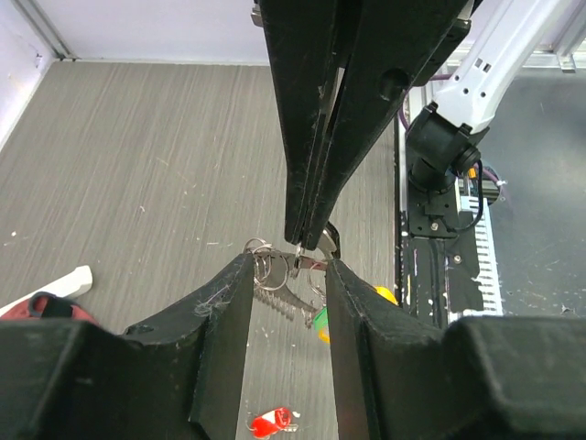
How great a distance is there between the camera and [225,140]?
2.029 ft

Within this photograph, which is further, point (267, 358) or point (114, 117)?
point (114, 117)

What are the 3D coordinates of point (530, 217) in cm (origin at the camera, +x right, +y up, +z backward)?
(34.5, 0.6, -51.5)

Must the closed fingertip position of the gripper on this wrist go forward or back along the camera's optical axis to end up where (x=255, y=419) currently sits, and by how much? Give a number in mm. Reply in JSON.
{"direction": "forward", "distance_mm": 271}

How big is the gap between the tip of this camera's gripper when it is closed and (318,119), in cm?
6.4

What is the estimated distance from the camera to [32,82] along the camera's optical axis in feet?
2.36

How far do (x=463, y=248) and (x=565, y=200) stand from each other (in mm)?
179

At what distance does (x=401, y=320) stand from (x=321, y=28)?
0.236 feet

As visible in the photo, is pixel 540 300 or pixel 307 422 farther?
pixel 540 300

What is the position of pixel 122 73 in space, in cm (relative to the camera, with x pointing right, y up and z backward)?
(-34.5, 29.8, -71.5)

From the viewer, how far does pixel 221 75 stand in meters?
0.69

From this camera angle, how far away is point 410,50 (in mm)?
86

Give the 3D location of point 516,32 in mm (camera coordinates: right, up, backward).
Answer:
(218, 184, -345)

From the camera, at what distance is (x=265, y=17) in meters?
0.09

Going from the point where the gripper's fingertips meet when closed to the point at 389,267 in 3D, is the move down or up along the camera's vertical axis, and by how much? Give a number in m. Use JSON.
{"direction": "down", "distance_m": 0.046}

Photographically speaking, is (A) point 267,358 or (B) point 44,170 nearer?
(A) point 267,358

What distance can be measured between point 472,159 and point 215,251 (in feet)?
1.19

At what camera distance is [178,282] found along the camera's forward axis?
510 mm

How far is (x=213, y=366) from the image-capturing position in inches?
2.98

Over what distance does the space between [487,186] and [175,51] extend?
2.155 ft

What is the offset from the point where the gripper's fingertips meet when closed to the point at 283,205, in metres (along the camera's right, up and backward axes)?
(-0.013, 0.041, -0.403)

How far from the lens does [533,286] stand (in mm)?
471

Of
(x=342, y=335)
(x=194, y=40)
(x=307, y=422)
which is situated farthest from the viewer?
(x=194, y=40)

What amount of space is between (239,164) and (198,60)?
11.55 inches

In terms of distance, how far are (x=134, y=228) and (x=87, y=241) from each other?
74mm

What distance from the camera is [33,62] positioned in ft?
2.39

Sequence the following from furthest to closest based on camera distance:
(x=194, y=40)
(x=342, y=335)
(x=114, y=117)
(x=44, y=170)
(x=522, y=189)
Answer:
(x=194, y=40) → (x=114, y=117) → (x=44, y=170) → (x=522, y=189) → (x=342, y=335)
